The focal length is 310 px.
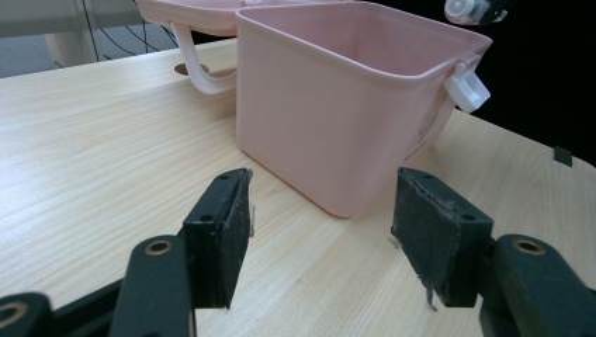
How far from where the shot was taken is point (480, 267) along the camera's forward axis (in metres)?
0.068

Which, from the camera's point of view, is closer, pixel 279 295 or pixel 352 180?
pixel 279 295

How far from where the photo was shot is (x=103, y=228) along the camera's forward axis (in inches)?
8.37

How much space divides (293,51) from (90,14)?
60.59 inches

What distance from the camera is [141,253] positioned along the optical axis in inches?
2.57

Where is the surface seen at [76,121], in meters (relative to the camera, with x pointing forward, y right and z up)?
(0.304, -0.222, 0.047)

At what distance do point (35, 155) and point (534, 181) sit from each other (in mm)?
507

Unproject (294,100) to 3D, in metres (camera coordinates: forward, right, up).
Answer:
(0.225, -0.001, 0.050)

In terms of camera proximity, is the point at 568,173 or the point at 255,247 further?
the point at 568,173

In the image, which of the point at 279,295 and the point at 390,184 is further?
the point at 390,184

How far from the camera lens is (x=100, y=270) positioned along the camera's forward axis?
0.619 feet

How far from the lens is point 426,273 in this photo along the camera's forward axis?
0.081 meters

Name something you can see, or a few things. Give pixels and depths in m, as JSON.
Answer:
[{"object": "pink box", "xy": [352, 98], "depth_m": 0.190}]

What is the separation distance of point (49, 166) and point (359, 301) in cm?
26.7

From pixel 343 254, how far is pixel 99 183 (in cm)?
20.2

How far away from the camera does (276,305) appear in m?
0.187

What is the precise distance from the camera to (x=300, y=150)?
24.4 cm

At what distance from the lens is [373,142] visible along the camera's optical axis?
7.99 inches
